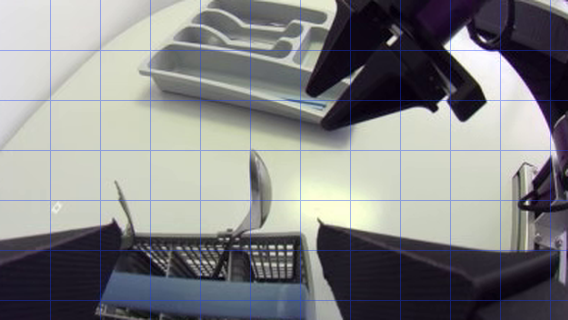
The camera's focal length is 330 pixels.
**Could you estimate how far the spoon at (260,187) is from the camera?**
0.199m

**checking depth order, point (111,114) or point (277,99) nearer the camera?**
point (277,99)

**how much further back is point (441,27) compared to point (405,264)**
0.110m

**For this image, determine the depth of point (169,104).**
0.520m

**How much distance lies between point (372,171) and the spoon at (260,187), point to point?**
0.257m

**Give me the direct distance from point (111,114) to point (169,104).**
0.114m

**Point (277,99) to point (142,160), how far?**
0.217m

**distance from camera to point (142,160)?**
0.448m

